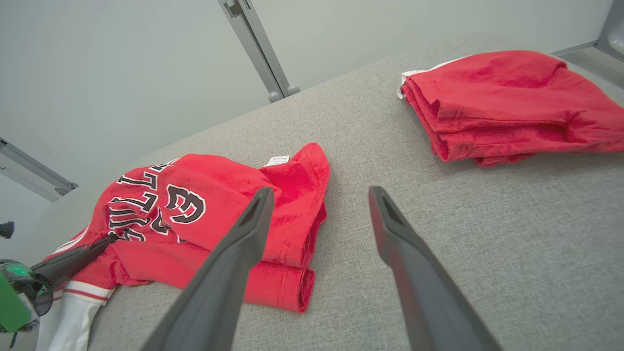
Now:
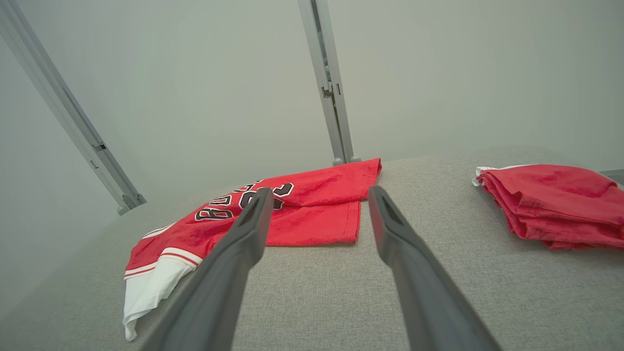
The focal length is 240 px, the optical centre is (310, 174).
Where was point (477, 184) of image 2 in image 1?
[402, 96]
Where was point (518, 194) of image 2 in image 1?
[437, 103]
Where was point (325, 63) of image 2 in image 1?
out of view
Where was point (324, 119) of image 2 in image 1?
[242, 47]
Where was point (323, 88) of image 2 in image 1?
[227, 5]
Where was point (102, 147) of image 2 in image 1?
[4, 143]
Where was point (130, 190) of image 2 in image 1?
[60, 181]
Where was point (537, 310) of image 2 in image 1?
[461, 251]
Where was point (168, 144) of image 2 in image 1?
[74, 119]
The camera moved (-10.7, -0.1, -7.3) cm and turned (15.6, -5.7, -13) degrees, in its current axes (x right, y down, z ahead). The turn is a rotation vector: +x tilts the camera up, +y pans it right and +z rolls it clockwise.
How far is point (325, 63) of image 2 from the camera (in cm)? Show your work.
In image 1: out of view, so can't triangulate
Depth by eye ~ 76.4 cm
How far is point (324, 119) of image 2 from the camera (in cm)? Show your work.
In image 1: (242, 47)
Lens distortion: small
Without the rotation = (242, 47) rotated by (-15.6, 5.7, 13) degrees = (292, 115)
Shift in x = 292 - 324 = -32 px
Pixels from centre = 292 - 310 = -18 px
Depth = (focal length * move right - pixels from centre * move ahead) / shift = (240 * (-10.7) - (-18) * (-7.3)) / (-32) = (-2568 - 131.4) / (-32) = -2699.4 / (-32) = 84.4 cm
